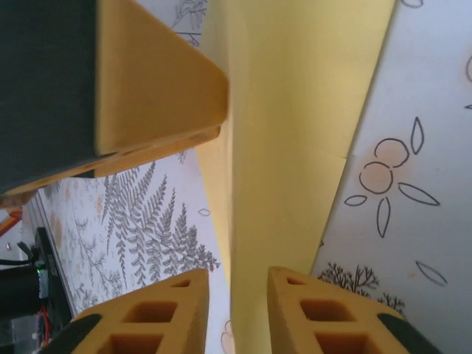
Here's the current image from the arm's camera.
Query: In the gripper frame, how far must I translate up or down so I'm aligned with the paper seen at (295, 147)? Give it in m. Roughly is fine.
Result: Up by 0.04 m
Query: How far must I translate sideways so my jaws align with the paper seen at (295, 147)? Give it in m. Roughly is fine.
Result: Right by 0.02 m
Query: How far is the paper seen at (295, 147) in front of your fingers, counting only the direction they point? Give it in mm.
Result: 25 mm
